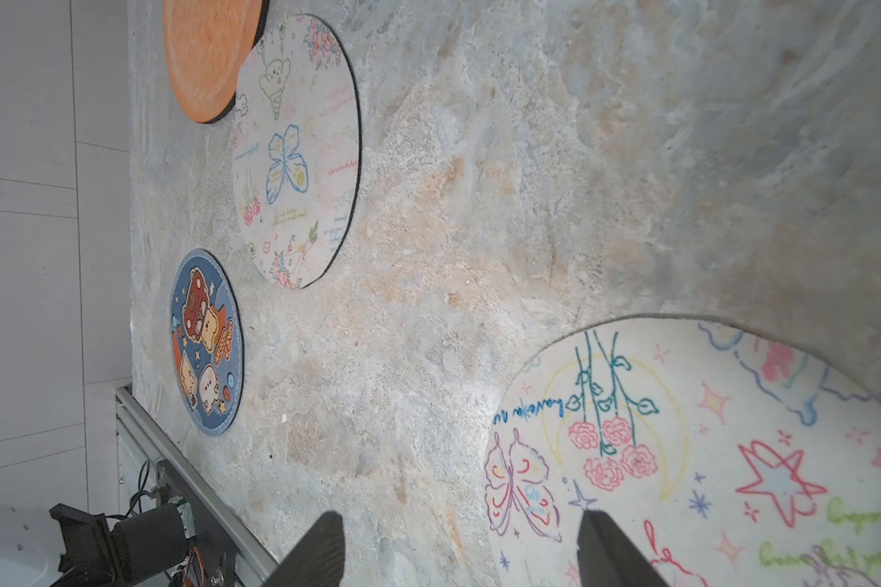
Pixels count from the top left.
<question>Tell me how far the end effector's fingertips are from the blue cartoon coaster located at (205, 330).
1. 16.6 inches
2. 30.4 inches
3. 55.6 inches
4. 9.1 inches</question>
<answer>1</answer>
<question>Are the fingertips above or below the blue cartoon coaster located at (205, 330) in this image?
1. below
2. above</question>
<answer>1</answer>
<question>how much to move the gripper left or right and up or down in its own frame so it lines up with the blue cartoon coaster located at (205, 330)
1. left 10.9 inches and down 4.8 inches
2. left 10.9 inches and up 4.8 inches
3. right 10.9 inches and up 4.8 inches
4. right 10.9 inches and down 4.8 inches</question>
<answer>1</answer>
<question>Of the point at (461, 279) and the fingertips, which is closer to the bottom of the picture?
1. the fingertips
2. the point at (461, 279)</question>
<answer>1</answer>
